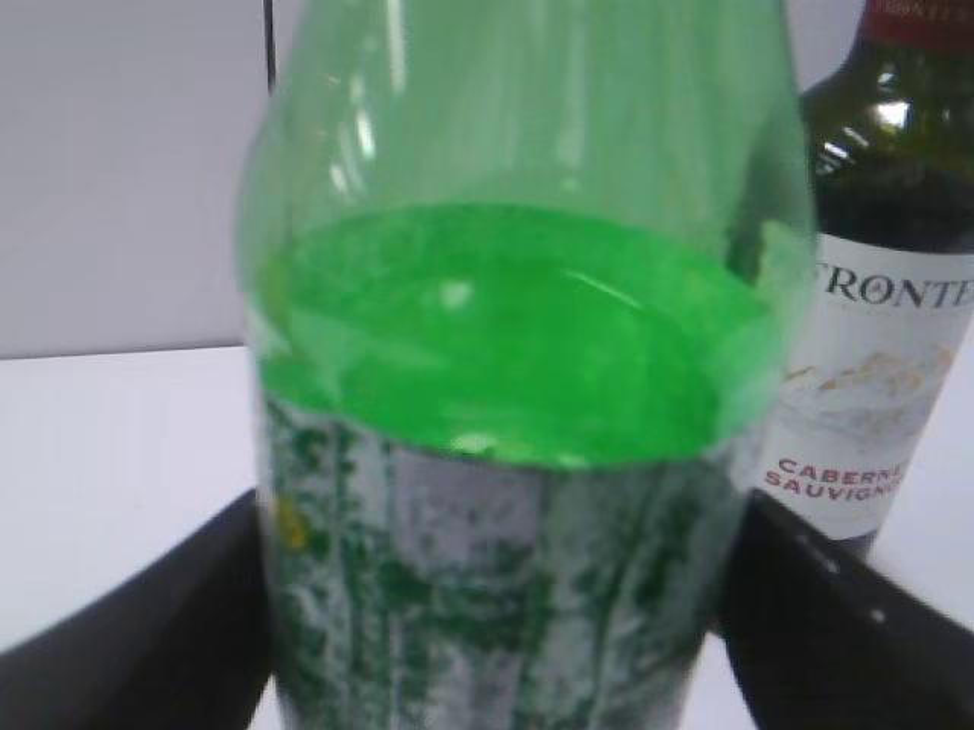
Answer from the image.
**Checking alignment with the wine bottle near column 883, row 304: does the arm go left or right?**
Should be right.

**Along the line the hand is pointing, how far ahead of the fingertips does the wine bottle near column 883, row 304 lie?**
68 mm.

